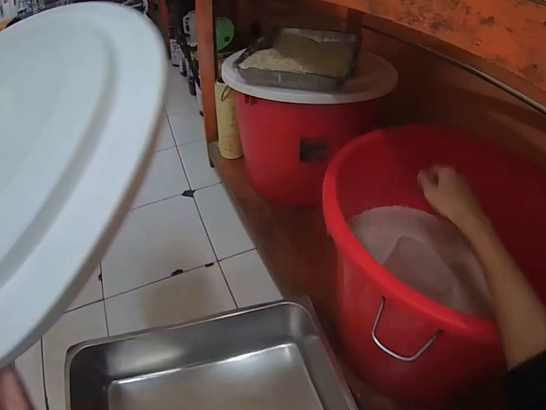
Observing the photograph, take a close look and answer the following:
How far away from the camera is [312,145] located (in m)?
0.94

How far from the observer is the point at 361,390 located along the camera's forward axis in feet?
2.12

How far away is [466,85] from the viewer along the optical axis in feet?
3.72

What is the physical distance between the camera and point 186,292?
1003 millimetres

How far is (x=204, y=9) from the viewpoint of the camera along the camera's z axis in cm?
109.3

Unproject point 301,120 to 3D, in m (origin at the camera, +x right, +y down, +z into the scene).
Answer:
(0.071, -0.223, 0.902)

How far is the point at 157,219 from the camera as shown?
1.27m

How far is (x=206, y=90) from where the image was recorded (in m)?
1.23

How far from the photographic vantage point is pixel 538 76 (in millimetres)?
166

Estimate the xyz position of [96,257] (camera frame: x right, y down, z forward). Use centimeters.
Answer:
(-13.7, 3.6, 24.2)

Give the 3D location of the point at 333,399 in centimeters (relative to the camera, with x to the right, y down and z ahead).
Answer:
(11.6, 40.0, 63.1)

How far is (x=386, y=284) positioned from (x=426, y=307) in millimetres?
54

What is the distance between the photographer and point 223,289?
1.02 meters
